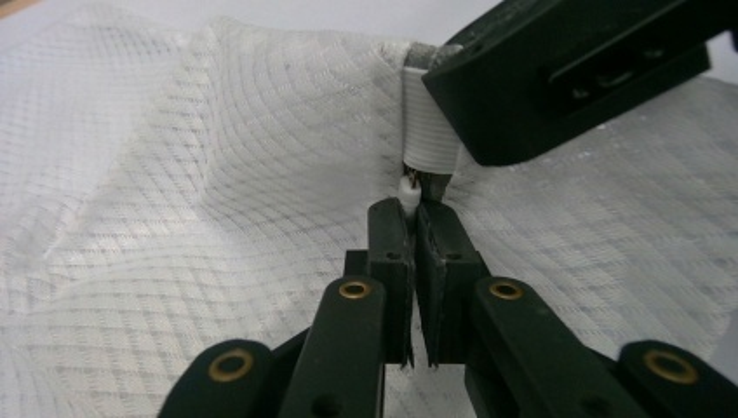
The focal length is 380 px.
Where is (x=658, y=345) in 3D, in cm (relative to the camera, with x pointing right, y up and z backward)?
(4.6, -2.2, -6.0)

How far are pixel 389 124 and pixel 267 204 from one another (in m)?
0.06

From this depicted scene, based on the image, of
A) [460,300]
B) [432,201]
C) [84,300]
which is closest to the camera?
[460,300]

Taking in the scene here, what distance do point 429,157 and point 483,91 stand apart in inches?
0.83

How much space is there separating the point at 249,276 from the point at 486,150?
88 mm

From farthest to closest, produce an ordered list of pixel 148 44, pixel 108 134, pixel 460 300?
pixel 148 44 → pixel 108 134 → pixel 460 300

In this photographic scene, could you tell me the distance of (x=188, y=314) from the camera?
0.12 m

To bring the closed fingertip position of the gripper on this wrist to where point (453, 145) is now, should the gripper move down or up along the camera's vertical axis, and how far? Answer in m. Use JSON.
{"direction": "up", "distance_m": 0.023}

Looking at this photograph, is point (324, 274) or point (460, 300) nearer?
point (460, 300)

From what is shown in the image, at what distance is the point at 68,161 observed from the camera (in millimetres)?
173

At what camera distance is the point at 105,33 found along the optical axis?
0.787ft

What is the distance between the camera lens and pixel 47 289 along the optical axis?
5.25 inches

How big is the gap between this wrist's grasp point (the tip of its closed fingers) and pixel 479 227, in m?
0.03

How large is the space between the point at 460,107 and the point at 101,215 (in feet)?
0.48

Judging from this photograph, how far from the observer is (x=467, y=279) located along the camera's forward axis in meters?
0.08

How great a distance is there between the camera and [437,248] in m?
0.08

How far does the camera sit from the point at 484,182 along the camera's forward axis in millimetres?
128

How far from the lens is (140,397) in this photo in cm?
11.0

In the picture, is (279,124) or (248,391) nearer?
(248,391)

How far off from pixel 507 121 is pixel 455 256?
1.42 inches

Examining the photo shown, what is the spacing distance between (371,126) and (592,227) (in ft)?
0.26

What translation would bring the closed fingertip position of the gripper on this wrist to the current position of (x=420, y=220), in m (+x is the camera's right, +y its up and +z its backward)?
(0.004, 0.005, 0.016)

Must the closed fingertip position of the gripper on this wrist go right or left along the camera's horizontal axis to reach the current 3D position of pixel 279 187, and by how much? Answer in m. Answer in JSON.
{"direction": "left", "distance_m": 0.043}

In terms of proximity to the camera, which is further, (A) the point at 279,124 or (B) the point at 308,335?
(A) the point at 279,124

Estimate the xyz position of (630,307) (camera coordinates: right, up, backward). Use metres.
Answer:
(0.081, -0.030, -0.116)

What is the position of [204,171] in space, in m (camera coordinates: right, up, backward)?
(-0.069, 0.016, -0.158)

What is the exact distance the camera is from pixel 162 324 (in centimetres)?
12.3
